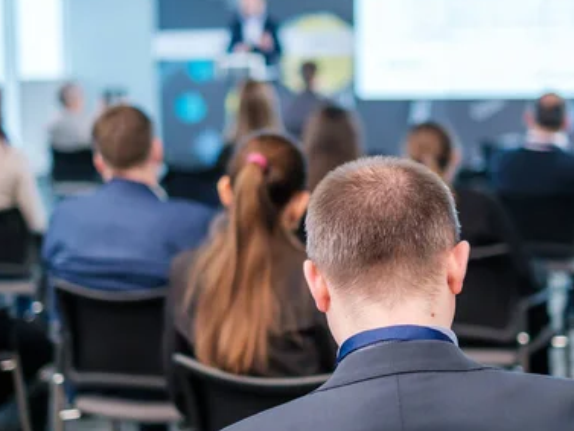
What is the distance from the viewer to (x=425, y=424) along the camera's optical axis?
1.39 meters

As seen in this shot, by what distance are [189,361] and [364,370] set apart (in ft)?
4.58

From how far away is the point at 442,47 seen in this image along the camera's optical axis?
1063 cm

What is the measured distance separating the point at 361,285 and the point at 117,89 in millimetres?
11106

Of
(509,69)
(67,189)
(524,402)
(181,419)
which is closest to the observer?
(524,402)

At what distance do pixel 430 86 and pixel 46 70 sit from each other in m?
4.26

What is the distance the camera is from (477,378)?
1.43 meters

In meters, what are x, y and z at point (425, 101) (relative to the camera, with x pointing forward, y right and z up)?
(10.81, 1.26, 1.04)

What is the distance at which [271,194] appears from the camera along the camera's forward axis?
10.3 ft

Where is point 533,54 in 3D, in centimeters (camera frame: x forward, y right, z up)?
(1031, 214, 140)

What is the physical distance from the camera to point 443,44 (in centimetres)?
1061

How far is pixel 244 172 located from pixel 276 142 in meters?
0.20

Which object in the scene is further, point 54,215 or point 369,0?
point 369,0

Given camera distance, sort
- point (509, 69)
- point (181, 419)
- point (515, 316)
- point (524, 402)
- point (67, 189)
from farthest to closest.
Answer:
point (509, 69) > point (67, 189) > point (515, 316) > point (181, 419) > point (524, 402)

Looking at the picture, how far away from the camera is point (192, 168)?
21.9 feet

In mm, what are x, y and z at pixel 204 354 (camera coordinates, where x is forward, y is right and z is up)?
(2970, -205, -346)

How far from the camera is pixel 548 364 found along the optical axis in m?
5.05

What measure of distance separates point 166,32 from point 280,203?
360 inches

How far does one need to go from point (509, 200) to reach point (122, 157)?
2449 mm

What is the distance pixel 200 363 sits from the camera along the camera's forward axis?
2.89 m

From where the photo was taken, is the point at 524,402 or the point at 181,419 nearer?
the point at 524,402

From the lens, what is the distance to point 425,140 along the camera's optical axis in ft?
15.5

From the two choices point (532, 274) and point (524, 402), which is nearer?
point (524, 402)
